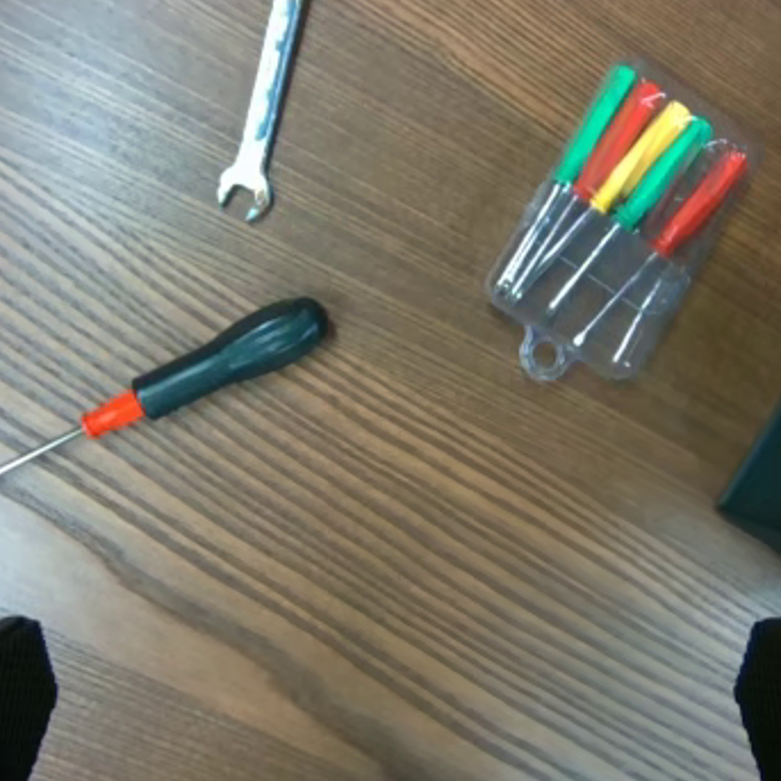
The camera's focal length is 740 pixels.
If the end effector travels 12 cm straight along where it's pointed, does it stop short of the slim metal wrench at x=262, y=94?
yes
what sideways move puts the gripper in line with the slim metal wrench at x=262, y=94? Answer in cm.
5.3 left
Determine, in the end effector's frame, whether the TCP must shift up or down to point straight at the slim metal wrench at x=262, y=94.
up
